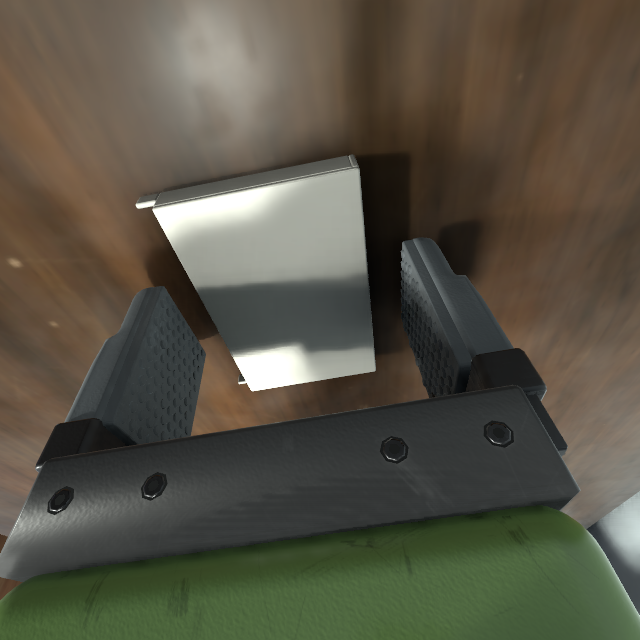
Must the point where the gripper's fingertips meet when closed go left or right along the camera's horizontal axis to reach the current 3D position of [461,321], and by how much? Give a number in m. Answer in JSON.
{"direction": "right", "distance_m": 0.045}

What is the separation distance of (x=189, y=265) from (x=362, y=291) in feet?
0.20

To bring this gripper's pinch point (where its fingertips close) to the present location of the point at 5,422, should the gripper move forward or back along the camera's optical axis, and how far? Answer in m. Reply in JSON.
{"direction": "forward", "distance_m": 0.054}

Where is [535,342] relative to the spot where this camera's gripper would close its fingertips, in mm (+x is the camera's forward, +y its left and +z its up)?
(43, -117, -17)

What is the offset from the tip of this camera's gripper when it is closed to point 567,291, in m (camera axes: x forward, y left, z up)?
(0.019, -0.116, 0.006)

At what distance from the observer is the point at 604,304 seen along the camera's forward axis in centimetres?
15.8

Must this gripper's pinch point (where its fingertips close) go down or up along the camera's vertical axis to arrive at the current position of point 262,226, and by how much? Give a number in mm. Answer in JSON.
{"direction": "up", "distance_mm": 22}

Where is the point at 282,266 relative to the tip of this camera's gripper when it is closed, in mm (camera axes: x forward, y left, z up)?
(-15, 2, 12)

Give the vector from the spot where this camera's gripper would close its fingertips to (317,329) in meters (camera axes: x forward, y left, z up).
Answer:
(0.008, -0.009, -0.010)

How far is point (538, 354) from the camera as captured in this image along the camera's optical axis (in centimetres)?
18.1

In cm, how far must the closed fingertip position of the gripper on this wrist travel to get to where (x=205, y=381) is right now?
7.3

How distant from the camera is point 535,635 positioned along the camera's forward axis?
0.137 ft

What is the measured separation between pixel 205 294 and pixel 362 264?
0.180 feet

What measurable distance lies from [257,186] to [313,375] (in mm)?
89

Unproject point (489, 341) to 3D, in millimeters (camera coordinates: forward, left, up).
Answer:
(81, -39, -5)

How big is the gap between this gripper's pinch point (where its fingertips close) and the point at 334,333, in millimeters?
22

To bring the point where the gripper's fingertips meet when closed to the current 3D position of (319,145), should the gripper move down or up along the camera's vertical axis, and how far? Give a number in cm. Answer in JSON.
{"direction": "up", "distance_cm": 4.4}

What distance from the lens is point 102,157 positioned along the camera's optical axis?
98mm

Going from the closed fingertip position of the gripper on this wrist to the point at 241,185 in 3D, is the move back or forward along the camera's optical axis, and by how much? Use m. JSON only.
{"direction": "back", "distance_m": 0.031}

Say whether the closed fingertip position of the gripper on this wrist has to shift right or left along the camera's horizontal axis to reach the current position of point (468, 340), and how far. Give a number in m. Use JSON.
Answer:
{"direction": "right", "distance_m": 0.045}
